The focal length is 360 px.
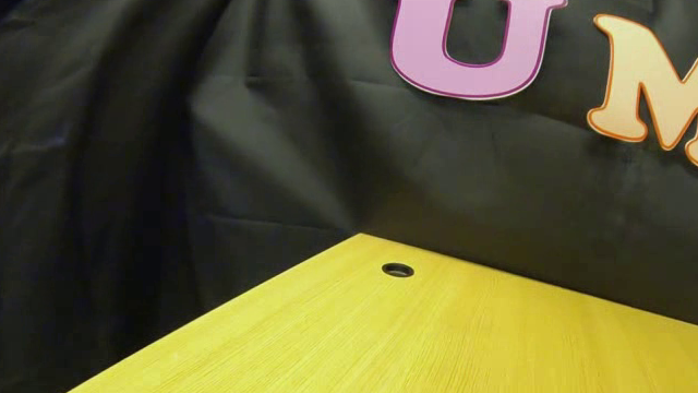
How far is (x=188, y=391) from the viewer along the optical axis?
252 millimetres

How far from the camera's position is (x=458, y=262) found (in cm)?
63.9

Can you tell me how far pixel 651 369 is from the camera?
29.4cm

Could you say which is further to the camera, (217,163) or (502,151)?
(217,163)

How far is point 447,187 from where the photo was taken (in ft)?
2.062

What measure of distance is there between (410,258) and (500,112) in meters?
0.349

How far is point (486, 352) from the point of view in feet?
1.159

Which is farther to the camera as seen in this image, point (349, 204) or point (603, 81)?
point (349, 204)

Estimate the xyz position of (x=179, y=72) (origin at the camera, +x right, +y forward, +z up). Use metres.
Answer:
(-0.364, 0.650, 0.323)

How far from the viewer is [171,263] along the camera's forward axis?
703 mm

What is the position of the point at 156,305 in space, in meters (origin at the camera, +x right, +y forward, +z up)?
(-0.435, 0.658, -0.234)

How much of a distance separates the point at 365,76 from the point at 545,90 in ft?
1.067

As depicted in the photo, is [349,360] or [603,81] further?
[603,81]

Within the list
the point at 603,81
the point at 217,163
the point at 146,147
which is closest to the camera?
the point at 603,81

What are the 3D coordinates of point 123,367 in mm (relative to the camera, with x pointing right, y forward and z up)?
(-242, 264, -170)

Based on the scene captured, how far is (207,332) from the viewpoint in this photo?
35.4 centimetres

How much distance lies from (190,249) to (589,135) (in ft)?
2.790

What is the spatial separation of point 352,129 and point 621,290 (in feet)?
2.070

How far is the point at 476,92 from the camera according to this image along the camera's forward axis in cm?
57.4

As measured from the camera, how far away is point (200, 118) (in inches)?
27.65

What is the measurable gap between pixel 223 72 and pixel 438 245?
619 millimetres

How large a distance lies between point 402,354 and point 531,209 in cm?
39.2

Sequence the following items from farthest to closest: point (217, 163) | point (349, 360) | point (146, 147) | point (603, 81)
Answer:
point (217, 163), point (146, 147), point (603, 81), point (349, 360)
